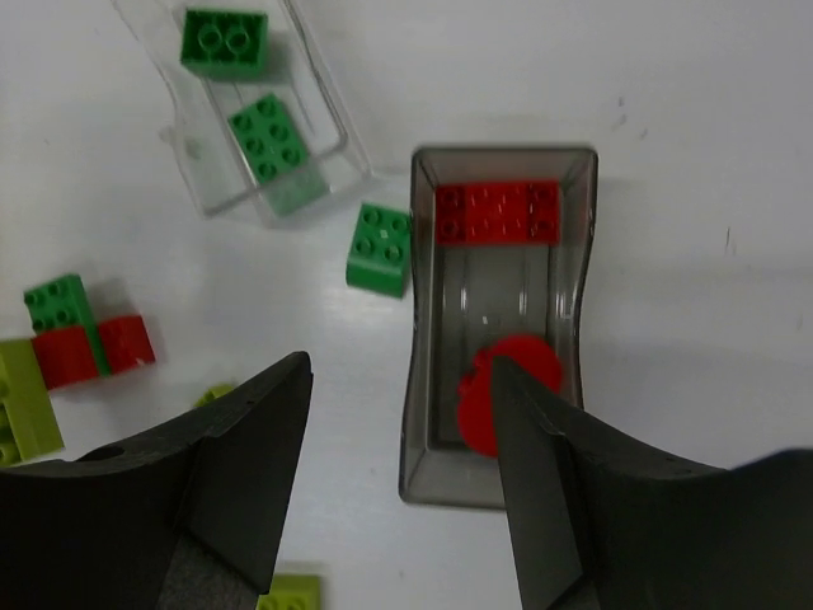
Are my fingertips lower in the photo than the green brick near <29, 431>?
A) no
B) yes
A
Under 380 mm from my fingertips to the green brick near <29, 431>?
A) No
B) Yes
B
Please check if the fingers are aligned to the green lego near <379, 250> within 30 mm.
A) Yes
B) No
B
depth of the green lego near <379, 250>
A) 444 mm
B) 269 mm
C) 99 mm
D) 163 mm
B
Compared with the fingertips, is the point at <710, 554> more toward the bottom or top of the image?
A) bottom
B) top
A
